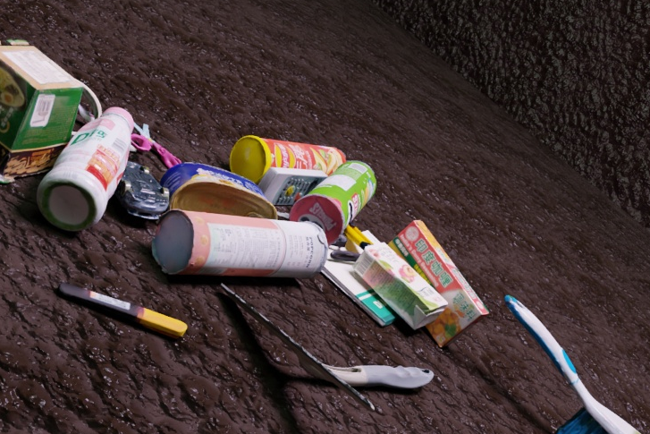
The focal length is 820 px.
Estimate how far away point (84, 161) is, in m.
0.847
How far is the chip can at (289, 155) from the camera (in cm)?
123.2
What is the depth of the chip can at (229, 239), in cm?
92.6
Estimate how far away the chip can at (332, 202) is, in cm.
113.2
